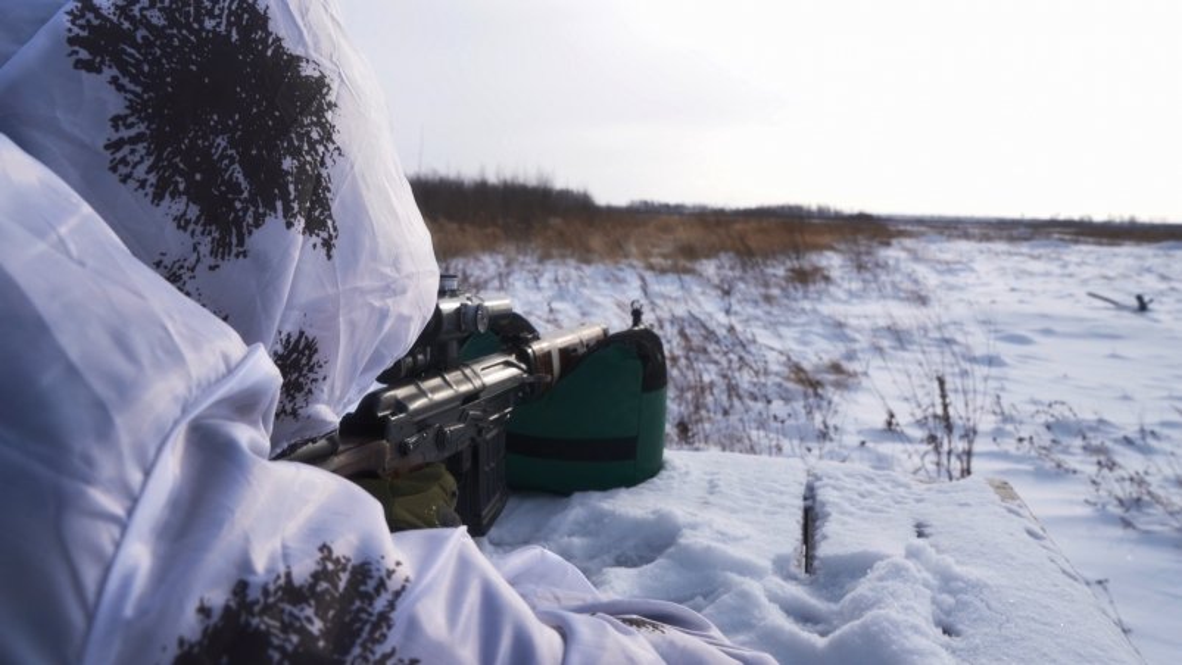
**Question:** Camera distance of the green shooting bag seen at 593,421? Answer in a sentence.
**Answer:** It's about 4.5 ft away.

